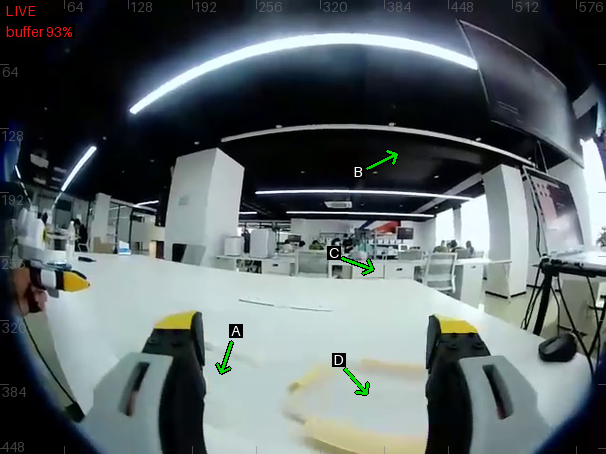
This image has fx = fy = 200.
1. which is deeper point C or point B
Point B.
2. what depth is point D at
Approx. 0.18 m.
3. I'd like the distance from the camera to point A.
Approx. 0.20 m.
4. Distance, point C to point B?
Approx. 2.37 m.
